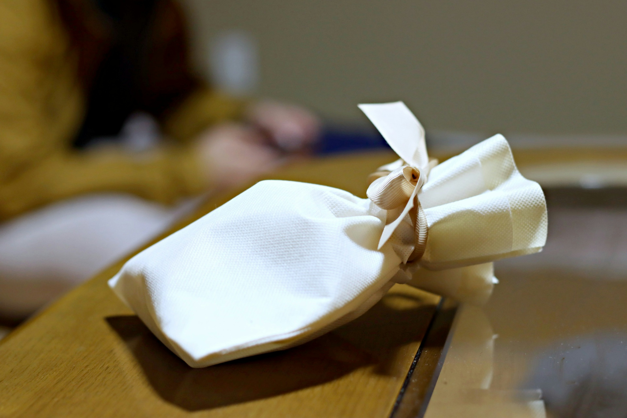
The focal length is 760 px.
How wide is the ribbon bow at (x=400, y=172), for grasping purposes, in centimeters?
The breadth of the ribbon bow at (x=400, y=172) is about 3.1 cm.
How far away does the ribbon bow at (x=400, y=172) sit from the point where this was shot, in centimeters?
The ribbon bow at (x=400, y=172) lies at roughly 32.3 cm from the camera.
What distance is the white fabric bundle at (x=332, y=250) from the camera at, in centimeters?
From the viewpoint of this photo, the white fabric bundle at (x=332, y=250) is 31.2 cm away.
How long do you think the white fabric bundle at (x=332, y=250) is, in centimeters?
Based on the photo, the length of the white fabric bundle at (x=332, y=250) is estimated at 18.1 cm.
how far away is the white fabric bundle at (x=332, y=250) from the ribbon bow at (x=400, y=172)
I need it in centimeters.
The 3D distance between the ribbon bow at (x=400, y=172) and the white fabric bundle at (x=332, y=250) comes to 4.6 cm.
